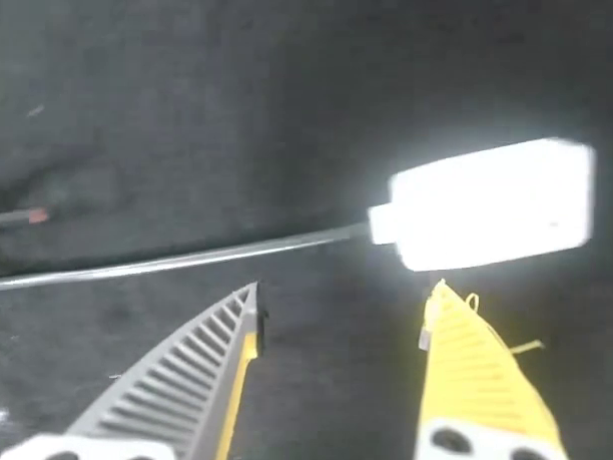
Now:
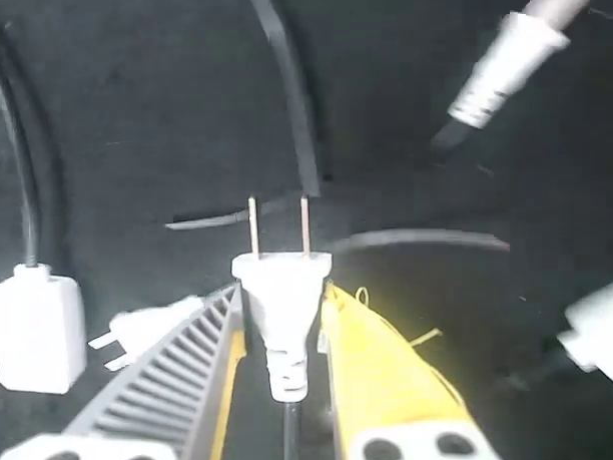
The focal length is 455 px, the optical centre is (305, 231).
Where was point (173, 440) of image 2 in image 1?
on the gripper
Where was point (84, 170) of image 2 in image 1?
out of view
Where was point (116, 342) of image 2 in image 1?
out of view
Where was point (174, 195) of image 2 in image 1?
out of view
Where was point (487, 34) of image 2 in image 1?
out of view
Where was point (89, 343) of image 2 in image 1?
out of view
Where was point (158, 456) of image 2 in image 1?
on the gripper
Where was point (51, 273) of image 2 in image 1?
out of view
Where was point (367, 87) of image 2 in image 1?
out of view
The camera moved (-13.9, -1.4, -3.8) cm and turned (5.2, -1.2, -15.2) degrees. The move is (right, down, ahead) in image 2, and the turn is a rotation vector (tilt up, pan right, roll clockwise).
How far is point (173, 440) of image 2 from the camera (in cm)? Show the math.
Match in image 1: it moves with the camera, so can't triangulate
Depth ≈ 7.6 cm
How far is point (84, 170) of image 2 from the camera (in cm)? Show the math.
Match in image 1: out of view, so can't triangulate
Depth ≈ 19.5 cm
